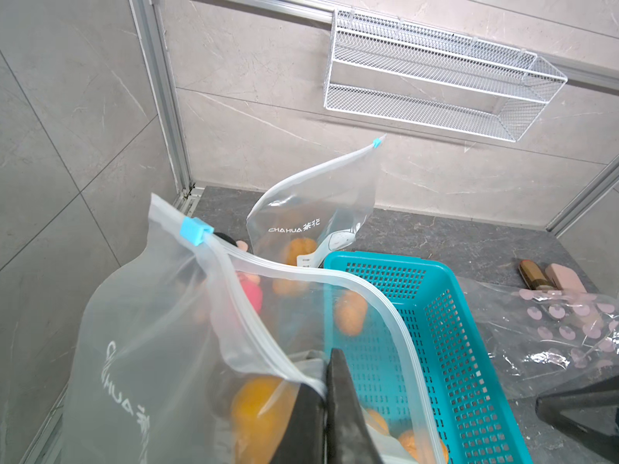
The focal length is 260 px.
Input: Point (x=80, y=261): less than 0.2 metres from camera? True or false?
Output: False.
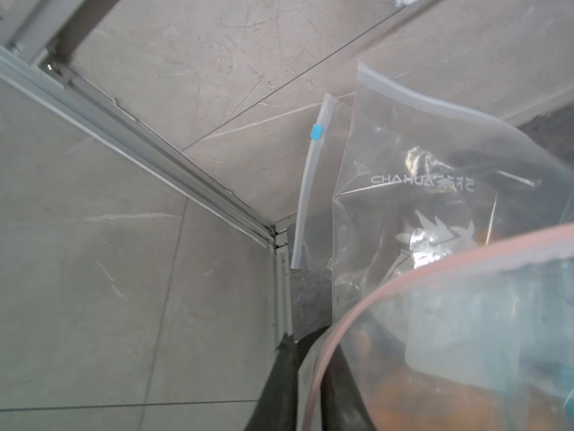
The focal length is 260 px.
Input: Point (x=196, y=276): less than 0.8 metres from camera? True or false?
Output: True.
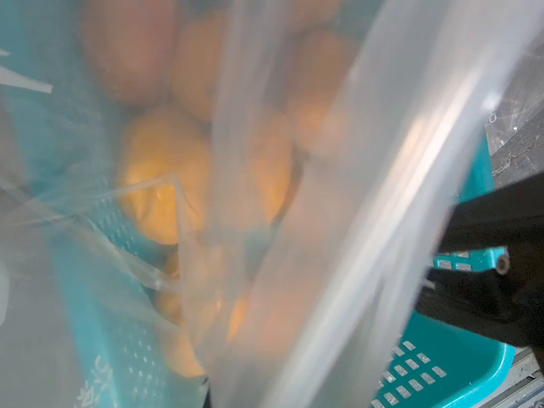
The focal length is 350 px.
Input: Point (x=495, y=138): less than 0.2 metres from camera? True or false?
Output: False.
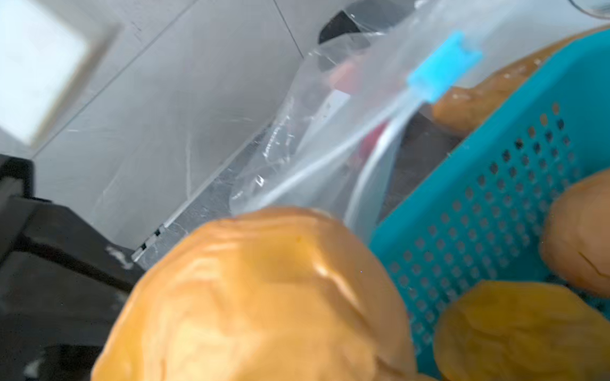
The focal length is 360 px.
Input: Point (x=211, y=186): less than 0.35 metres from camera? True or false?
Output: False.
